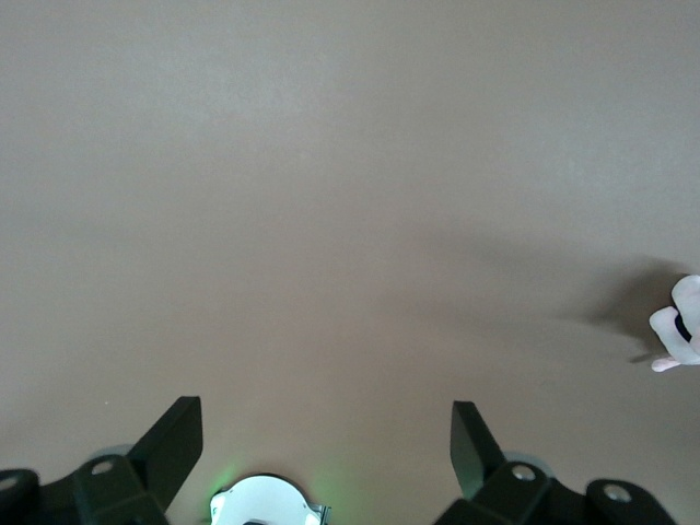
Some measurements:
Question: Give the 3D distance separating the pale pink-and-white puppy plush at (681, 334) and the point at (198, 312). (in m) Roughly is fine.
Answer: Around 0.66 m

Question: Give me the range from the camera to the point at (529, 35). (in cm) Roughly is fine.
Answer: Around 52 cm

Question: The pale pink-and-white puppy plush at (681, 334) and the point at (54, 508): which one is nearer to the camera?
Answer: The point at (54, 508)

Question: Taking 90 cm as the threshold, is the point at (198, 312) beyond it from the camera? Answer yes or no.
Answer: No

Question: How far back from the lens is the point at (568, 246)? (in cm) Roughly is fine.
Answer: Around 58 cm

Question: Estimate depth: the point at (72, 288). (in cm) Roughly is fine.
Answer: Around 63 cm

